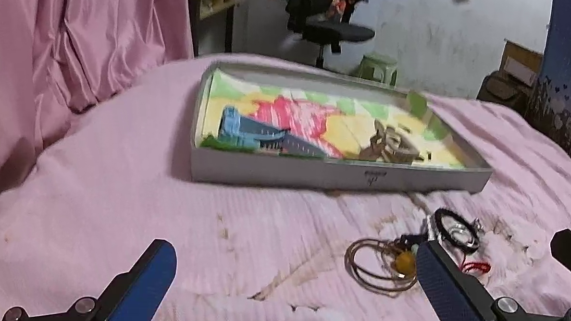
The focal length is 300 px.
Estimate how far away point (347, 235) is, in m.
0.220
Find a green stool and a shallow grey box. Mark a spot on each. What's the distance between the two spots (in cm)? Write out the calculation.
Green stool: at (379, 68), depth ~ 197.2 cm
Shallow grey box: at (211, 166), depth ~ 23.3 cm
Offset across the image ~ 92.1 cm
Depth offset = 197.2 - 23.3 = 173.9 cm
Straight-line distance = sqrt(offset across the image**2 + depth offset**2) = sqrt(92.1**2 + 173.9**2) = 196.8 cm
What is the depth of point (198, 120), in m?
0.283
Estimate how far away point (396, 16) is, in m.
2.000
